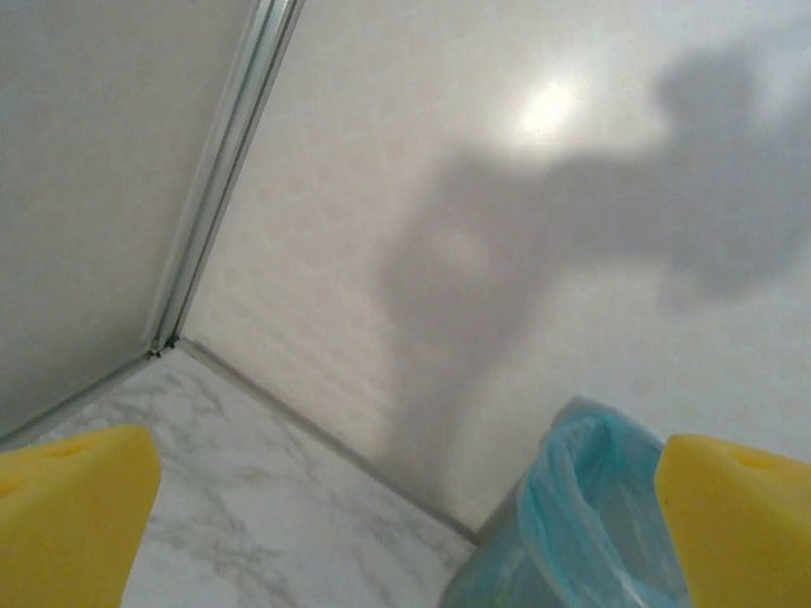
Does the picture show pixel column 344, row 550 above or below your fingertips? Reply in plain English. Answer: In the picture, pixel column 344, row 550 is below the fingertips.
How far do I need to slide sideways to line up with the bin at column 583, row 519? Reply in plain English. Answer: It's 14.0 centimeters to the right.
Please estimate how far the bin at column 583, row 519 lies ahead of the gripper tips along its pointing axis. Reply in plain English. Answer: Close to 19.3 centimeters.
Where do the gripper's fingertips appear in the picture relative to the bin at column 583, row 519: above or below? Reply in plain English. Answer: In the picture, the gripper's fingertips are above the bin at column 583, row 519.
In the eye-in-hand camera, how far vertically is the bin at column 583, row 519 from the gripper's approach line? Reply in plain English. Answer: Offset is 27.6 centimeters down.
